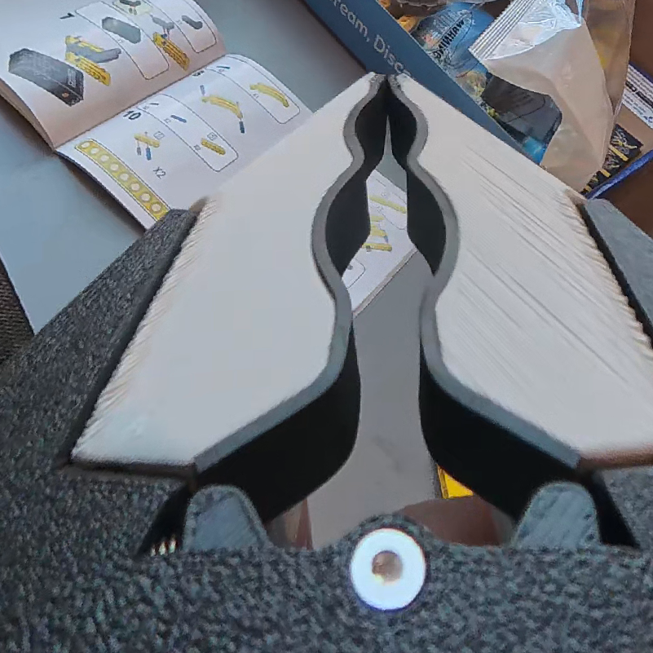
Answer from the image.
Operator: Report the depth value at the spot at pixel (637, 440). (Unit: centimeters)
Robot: That's 6.8 cm.
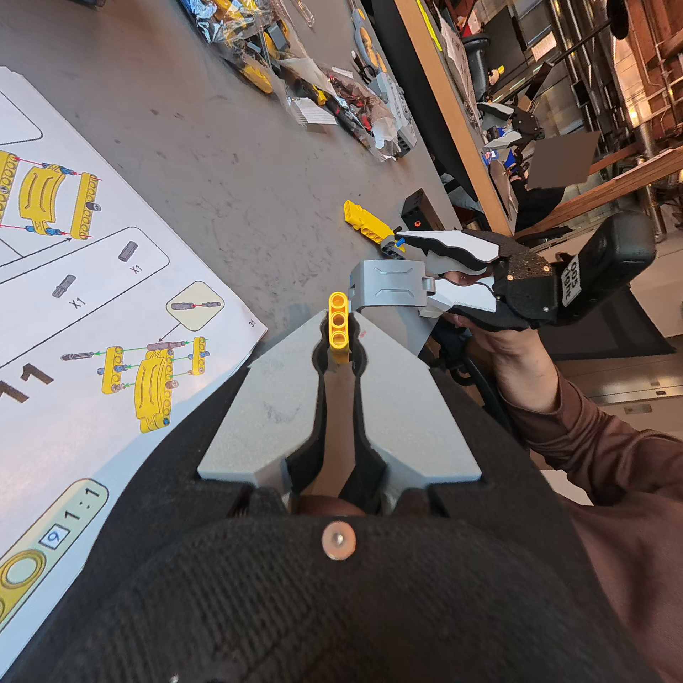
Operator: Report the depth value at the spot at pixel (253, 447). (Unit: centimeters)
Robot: That's 7.0 cm.
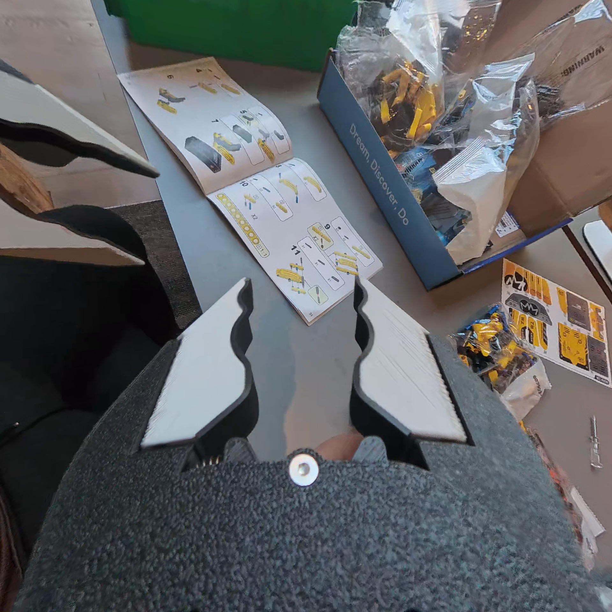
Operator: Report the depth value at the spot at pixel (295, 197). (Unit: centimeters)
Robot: That's 30.3 cm.
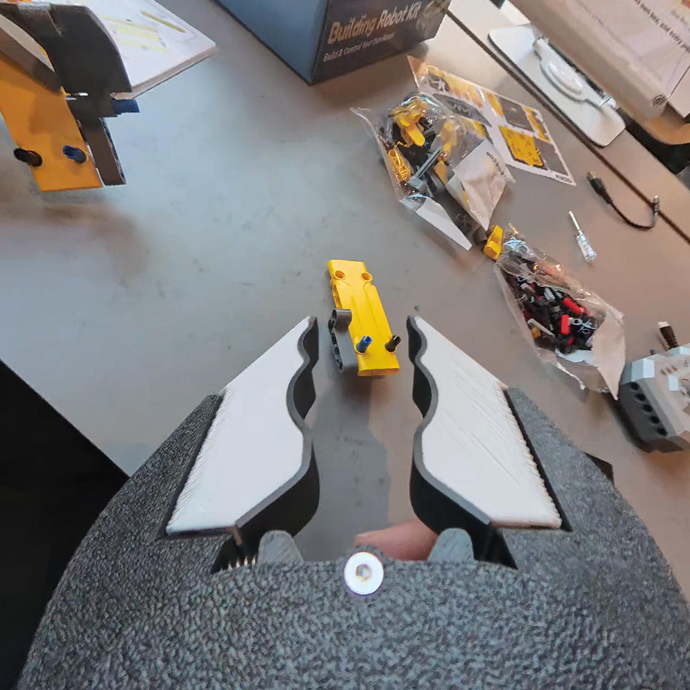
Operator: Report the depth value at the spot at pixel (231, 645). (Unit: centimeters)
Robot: That's 4.4 cm.
